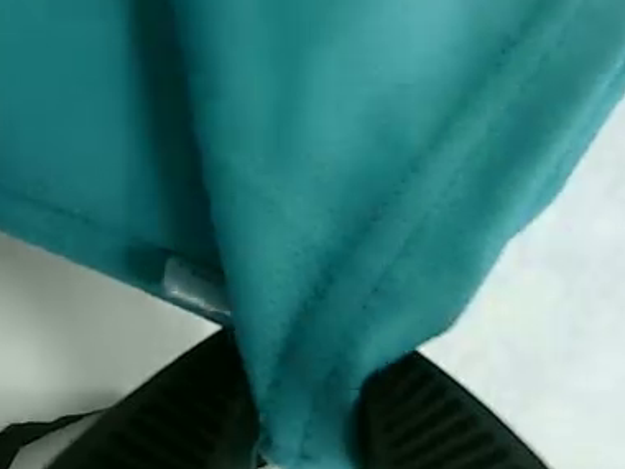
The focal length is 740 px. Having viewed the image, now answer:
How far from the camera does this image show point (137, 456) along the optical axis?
99 mm

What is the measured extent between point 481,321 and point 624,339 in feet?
0.140

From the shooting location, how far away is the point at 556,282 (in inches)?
8.14

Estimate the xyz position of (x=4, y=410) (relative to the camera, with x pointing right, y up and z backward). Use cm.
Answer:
(-10.1, -5.8, -24.9)

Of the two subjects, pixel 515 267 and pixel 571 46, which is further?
pixel 515 267

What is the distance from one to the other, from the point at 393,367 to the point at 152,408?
0.039 meters

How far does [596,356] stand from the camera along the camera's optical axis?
21.8cm

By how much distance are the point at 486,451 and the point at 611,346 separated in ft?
0.442

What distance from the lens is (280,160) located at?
0.413 feet

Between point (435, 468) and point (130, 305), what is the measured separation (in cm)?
14.7

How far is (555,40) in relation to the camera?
5.31 inches

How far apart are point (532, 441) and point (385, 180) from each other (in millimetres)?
145

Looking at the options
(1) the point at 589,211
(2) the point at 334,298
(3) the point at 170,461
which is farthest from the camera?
(1) the point at 589,211

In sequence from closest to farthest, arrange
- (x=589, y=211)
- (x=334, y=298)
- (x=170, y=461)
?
(x=170, y=461), (x=334, y=298), (x=589, y=211)

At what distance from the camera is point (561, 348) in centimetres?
21.8

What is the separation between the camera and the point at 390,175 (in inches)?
5.04

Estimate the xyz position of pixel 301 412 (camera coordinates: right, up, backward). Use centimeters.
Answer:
(-0.2, -2.9, -12.1)

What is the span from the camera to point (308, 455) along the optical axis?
12.2cm

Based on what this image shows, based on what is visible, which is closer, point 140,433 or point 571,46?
point 140,433

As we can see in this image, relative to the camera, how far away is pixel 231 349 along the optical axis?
0.128 m

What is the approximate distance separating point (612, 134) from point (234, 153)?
0.107 metres

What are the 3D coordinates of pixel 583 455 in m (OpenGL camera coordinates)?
(0.088, -0.072, -0.238)

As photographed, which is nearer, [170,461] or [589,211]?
[170,461]
